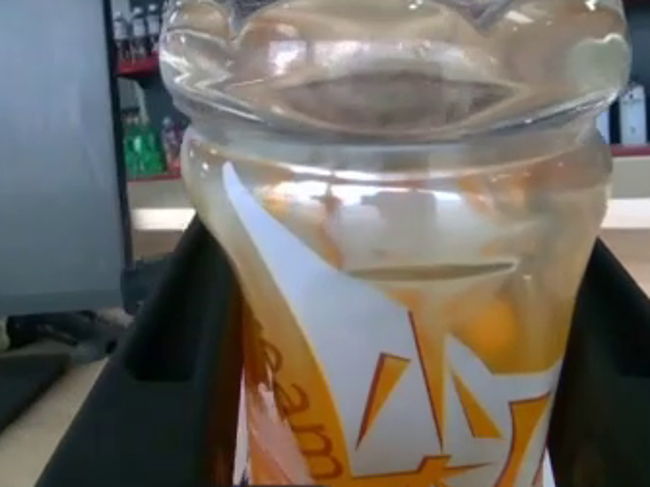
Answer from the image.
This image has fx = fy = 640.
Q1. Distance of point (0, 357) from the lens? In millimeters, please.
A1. Approximately 718 millimeters.

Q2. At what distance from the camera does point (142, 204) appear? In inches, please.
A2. The camera is 22.4 inches from point (142, 204).

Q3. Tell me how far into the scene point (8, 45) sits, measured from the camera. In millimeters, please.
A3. Depth: 555 millimeters.

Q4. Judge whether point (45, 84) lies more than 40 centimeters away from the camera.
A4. Yes.

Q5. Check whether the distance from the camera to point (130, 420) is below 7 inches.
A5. Yes.

